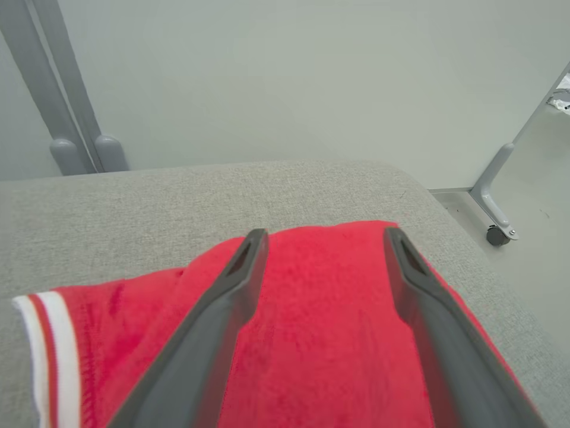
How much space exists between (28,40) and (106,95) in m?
0.111

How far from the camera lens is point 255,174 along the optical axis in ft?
1.083

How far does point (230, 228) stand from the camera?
10.26 inches

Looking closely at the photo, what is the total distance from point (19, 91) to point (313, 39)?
45.7 centimetres

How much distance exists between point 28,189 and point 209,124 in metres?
0.330

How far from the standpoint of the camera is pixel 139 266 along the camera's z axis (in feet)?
0.735

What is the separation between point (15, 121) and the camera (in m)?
0.476

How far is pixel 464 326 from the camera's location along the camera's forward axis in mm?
64

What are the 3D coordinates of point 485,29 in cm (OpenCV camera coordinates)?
(40.0, -37.0, 53.5)

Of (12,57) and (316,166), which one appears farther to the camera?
(12,57)

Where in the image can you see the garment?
(320, 333)

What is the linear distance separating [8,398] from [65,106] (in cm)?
46.4

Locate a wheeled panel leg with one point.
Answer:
[495,232]

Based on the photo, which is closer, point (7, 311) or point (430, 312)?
point (430, 312)

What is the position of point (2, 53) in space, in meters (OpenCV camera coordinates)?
(-0.386, -0.218, 0.411)

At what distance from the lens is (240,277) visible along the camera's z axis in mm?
85

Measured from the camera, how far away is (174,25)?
437mm

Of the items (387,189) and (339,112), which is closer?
(387,189)

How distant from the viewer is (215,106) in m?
0.540
